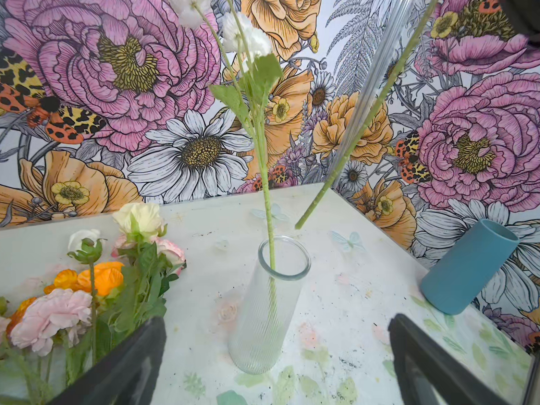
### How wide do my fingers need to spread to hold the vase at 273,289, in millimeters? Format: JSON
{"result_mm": 68}

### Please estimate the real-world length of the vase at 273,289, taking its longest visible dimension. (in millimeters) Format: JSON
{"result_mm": 209}

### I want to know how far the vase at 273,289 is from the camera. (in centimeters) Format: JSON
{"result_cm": 27.1}

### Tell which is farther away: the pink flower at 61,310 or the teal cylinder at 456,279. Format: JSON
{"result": "teal cylinder"}

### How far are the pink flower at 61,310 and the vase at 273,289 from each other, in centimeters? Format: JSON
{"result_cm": 27.7}

